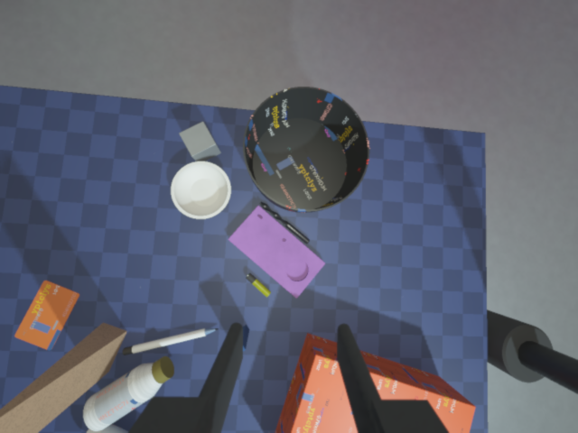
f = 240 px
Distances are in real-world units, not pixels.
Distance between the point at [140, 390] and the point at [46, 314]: 182 millimeters
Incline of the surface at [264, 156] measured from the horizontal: 0°
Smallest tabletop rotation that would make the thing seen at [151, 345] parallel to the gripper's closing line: 12°
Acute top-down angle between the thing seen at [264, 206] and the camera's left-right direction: 39°
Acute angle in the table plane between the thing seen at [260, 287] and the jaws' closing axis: 42°
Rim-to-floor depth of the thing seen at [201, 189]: 19 millimeters
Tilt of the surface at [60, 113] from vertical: 90°
